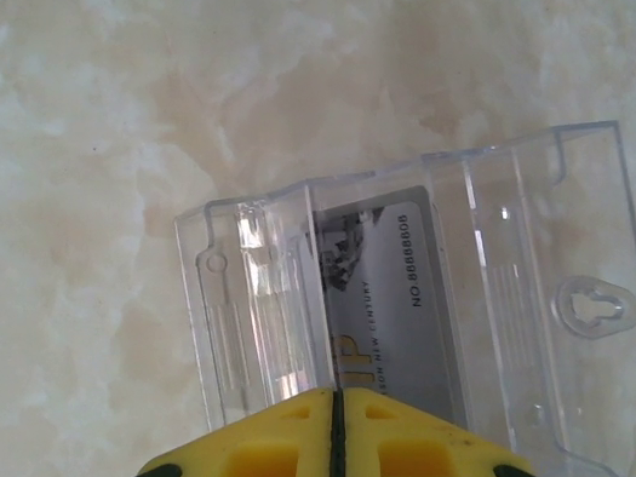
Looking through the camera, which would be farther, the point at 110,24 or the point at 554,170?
the point at 554,170

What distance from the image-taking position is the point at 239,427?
0.07 m

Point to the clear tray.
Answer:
(555, 302)

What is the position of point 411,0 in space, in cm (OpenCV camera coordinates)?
(4.4, -11.2, 22.0)

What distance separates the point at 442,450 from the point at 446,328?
0.06 m

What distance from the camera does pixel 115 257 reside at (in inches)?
6.39

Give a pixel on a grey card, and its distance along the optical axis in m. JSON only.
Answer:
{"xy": [385, 289], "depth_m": 0.131}

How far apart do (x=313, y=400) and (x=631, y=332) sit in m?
0.26

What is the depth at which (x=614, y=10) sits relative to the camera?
0.925 feet

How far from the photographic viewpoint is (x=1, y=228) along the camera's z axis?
150 millimetres

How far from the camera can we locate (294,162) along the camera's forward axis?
0.626 ft

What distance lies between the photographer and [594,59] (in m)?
0.27

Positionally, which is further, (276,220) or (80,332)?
(276,220)

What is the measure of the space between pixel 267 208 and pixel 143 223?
4.5cm

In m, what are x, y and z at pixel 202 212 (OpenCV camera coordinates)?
(-0.042, -0.010, 0.175)

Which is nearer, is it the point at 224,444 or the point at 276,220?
the point at 224,444

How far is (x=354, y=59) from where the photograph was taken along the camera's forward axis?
206 millimetres

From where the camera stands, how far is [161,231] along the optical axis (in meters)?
0.17

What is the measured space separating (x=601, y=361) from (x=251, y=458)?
0.806ft
